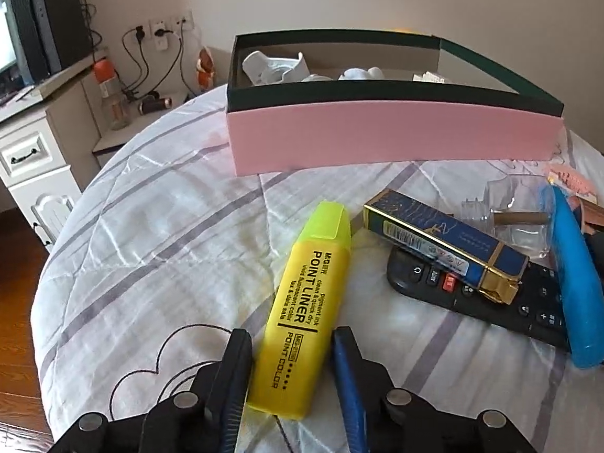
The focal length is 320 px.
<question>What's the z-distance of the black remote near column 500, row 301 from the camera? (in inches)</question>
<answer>4.4 in.</answer>
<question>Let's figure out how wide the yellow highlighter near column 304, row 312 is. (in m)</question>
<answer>0.024 m.</answer>
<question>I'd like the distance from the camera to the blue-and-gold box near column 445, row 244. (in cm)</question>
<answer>12.2 cm.</answer>
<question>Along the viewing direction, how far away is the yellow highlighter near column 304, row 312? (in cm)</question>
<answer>11.5 cm.</answer>
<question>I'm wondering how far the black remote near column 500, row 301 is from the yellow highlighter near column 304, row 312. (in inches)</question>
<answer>3.2 in.</answer>
